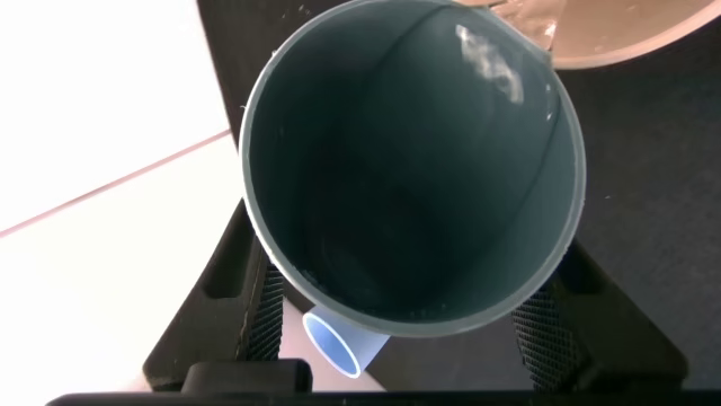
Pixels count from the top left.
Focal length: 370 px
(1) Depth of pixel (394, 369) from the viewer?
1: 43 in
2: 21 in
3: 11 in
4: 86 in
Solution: 2
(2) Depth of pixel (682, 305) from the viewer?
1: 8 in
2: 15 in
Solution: 1
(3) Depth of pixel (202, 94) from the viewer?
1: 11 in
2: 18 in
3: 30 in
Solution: 2
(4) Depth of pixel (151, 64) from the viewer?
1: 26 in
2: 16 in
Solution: 2
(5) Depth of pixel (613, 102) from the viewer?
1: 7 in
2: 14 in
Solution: 1
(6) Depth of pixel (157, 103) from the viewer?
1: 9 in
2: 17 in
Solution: 2
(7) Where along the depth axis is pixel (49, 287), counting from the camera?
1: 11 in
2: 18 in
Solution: 2
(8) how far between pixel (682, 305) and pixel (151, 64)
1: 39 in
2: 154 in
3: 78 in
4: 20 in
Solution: 4
